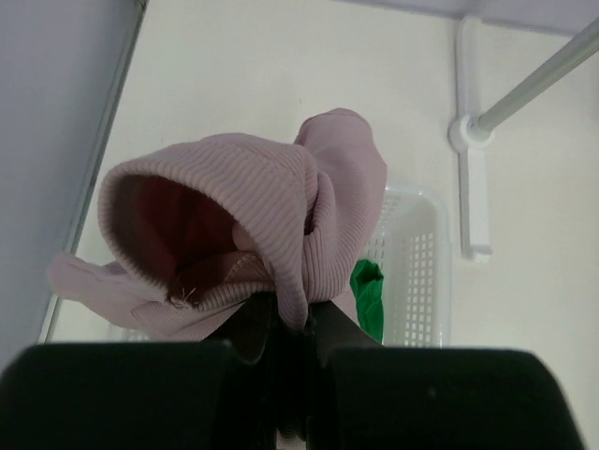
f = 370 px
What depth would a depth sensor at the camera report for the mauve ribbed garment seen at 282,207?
roughly 10.5cm
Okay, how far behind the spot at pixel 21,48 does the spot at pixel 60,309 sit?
roughly 7.8cm
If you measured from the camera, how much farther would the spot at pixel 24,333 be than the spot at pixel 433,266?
roughly 8.2cm
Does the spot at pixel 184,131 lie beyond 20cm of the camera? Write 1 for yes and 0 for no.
1
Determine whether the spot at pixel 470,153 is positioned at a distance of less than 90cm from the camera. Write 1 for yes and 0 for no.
1
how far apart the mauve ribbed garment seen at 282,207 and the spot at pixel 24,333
roughly 54.8cm
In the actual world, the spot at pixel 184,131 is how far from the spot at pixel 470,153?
roughly 41.2cm
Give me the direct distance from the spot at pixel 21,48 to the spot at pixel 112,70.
roughly 17.0cm
